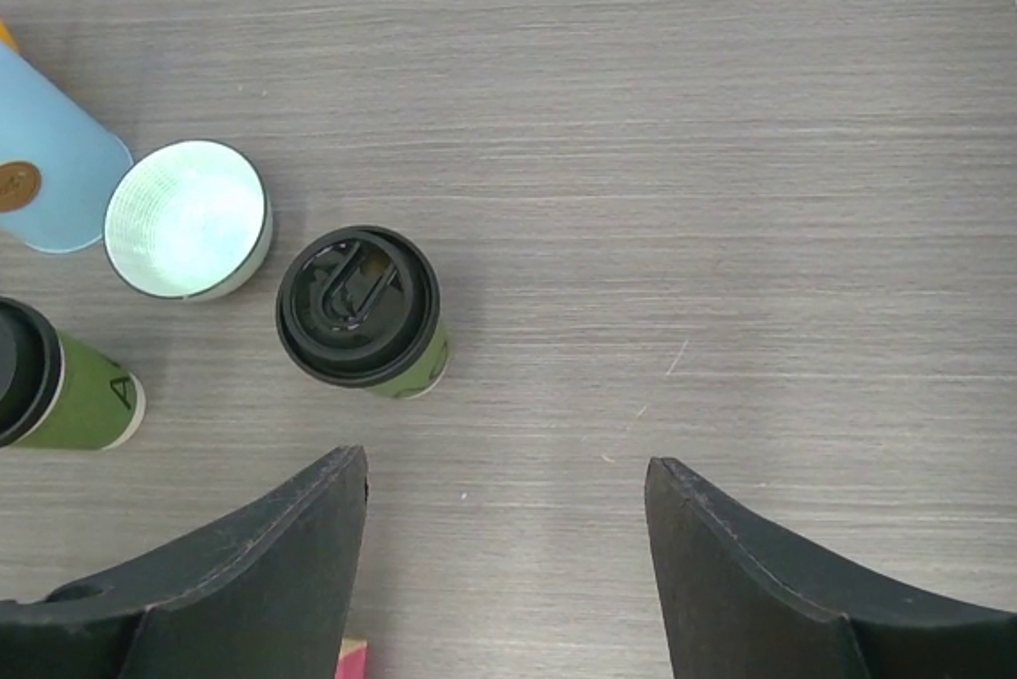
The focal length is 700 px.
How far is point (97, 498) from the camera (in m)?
0.48
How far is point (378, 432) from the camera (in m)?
0.47
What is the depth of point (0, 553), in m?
0.48
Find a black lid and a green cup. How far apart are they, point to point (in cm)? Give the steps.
Black lid: pixel (357, 316), depth: about 35.9 cm
Green cup: pixel (24, 384), depth: about 37.5 cm
Difference across the image: about 18.9 cm
Depth difference = 37.5 - 35.9 = 1.6 cm
Total distance = sqrt(difference across the image^2 + depth difference^2) = sqrt(18.9^2 + 1.6^2) = 19.0 cm
